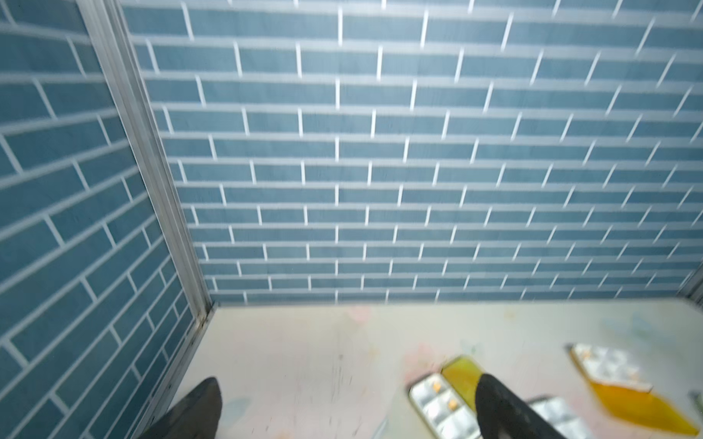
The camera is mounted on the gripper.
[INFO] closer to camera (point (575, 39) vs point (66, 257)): point (66, 257)
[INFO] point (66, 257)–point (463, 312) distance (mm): 673
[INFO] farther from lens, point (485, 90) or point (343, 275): point (343, 275)
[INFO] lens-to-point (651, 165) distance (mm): 521
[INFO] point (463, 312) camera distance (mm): 574
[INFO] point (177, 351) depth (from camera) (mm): 514
